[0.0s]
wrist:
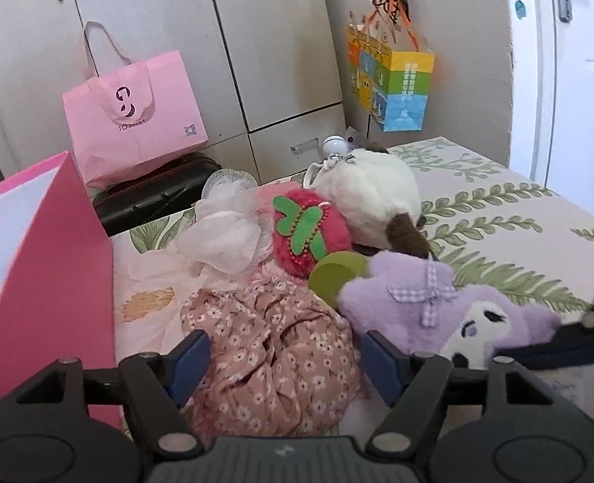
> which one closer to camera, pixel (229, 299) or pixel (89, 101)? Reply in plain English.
Closer: pixel (229, 299)
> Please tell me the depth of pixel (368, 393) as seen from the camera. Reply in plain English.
It's roughly 174 mm from the lens.
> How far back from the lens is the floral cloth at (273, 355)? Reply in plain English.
Somewhere near 167 mm.
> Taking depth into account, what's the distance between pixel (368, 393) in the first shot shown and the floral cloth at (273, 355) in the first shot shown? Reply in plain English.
approx 54 mm
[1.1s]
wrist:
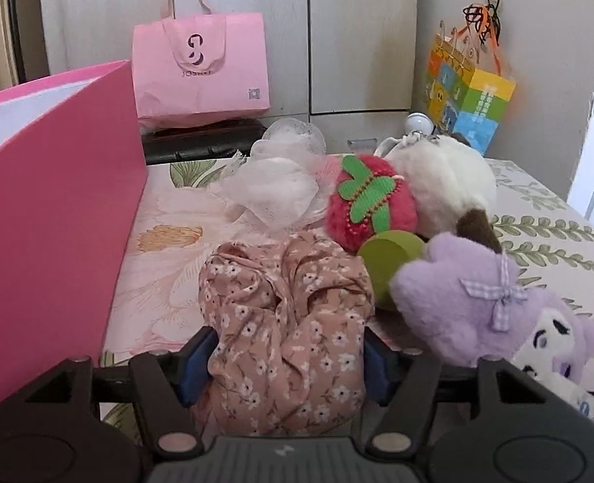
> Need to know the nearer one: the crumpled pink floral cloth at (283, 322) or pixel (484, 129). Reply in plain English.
The crumpled pink floral cloth at (283, 322) is closer.
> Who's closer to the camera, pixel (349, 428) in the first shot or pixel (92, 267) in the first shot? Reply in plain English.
Pixel (349, 428) in the first shot is closest.
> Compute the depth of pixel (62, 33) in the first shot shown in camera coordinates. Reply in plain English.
Maybe 658 mm.
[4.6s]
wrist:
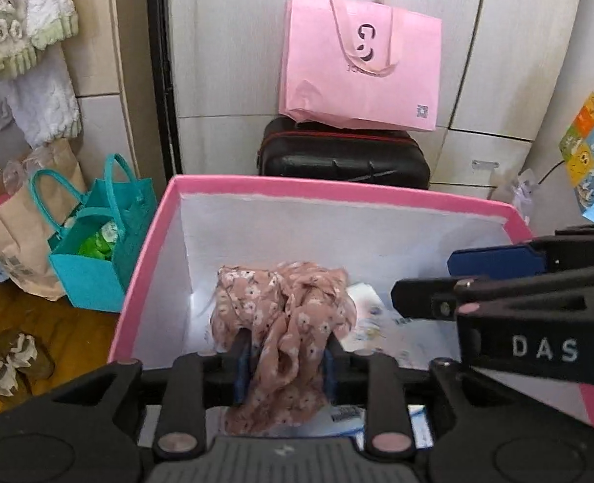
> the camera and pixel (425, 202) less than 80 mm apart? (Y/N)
N
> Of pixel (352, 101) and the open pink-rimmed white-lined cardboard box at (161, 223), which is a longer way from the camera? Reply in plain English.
That's pixel (352, 101).
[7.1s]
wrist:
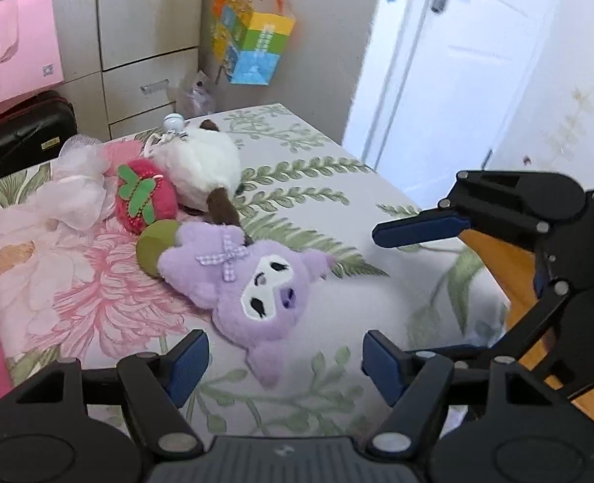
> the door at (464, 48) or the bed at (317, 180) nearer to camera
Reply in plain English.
The bed sits closer.
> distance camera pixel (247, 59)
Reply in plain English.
It's about 758 mm away.
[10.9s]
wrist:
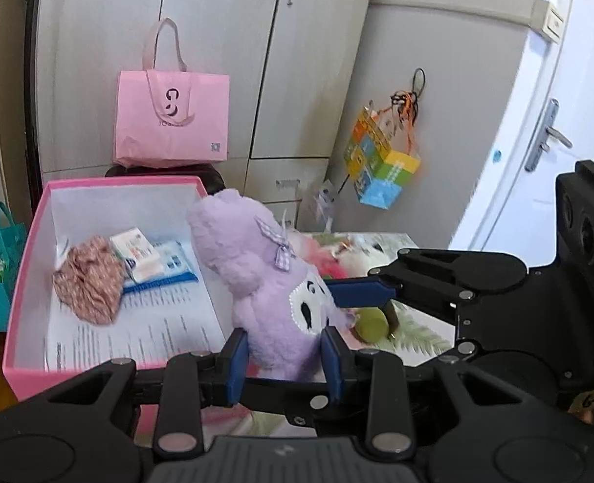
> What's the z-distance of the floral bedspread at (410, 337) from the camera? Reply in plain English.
Estimated at 461 mm.
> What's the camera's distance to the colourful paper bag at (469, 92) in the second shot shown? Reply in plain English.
It's 639 mm away.
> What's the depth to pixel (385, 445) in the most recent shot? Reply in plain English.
Somewhere near 58 mm.
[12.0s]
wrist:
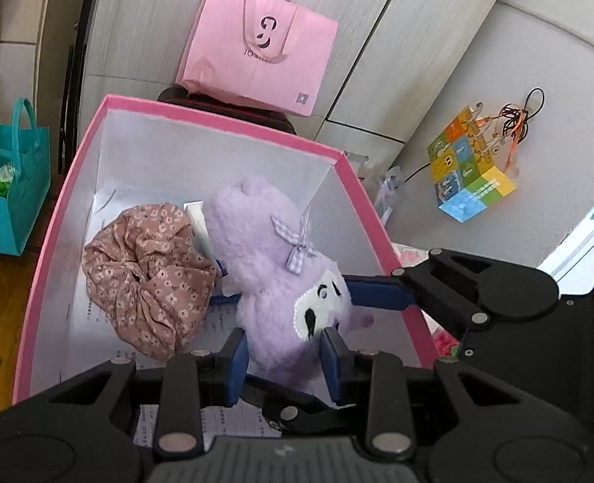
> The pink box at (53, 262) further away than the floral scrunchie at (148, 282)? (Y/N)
N
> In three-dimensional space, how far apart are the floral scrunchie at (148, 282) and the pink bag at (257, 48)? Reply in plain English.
My estimate is 679 mm.
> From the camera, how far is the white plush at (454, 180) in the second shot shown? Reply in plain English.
Looks like 196 mm.
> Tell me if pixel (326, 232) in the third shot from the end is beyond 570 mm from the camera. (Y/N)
N
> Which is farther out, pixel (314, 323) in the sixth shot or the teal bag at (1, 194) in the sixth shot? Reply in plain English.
The teal bag at (1, 194) in the sixth shot is the more distant one.
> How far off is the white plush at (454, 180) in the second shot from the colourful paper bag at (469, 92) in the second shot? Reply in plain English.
Somewhere around 580 mm.
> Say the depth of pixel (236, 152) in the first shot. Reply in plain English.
Somewhere near 1050 mm.
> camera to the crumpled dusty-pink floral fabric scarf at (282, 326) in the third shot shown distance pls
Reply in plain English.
Approximately 128 mm.
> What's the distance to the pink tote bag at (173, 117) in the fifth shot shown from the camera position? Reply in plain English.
Around 908 mm.
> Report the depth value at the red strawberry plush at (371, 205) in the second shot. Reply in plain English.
200 mm from the camera.
